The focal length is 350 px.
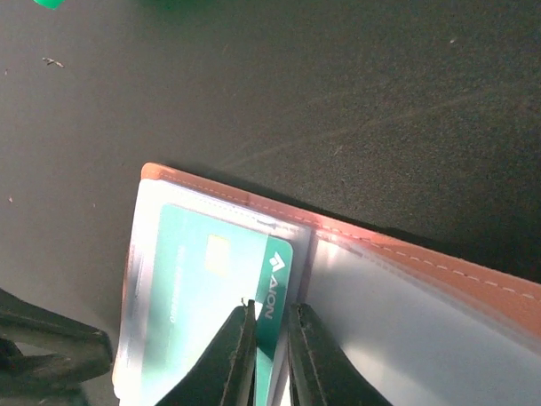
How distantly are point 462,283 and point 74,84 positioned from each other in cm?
22.5

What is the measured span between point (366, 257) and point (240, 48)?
0.265ft

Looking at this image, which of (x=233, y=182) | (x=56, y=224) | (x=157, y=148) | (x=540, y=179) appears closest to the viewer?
(x=540, y=179)

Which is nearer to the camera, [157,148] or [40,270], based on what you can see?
[157,148]

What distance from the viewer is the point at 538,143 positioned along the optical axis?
67 mm

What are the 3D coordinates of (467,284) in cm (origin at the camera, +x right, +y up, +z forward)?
(4.0, -1.7, 7.2)

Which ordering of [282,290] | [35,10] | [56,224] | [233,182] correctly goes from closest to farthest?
[282,290] → [233,182] → [56,224] → [35,10]

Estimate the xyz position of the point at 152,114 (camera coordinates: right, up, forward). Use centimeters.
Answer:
(-5.2, 3.9, 15.1)

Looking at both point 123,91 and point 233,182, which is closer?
point 233,182

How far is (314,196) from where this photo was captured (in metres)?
0.099

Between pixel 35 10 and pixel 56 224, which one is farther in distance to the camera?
pixel 35 10

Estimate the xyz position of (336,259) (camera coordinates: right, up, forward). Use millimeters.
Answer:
(17, -14, 89)

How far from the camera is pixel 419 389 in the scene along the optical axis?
0.250 ft

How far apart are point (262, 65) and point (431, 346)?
0.299 feet

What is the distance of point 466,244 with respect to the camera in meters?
0.075

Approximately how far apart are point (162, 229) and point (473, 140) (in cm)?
9.4

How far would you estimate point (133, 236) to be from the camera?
12.8 centimetres

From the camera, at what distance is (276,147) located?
0.107 meters

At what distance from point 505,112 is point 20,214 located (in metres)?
0.316

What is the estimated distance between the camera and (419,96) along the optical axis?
0.266 ft

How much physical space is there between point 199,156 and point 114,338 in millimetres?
108

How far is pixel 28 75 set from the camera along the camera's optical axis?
25.9cm

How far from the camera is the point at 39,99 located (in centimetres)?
24.4
